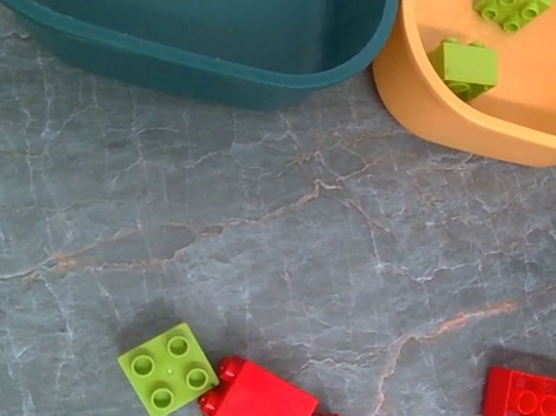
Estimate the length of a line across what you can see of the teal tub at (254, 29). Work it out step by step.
Physical size ~ 13.3 cm
Edge pixels: (31, 29), (389, 29)
Size in pixels = 389 - 31 = 358 px
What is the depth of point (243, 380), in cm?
23.0
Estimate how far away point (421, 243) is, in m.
0.300
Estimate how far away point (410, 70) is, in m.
0.242
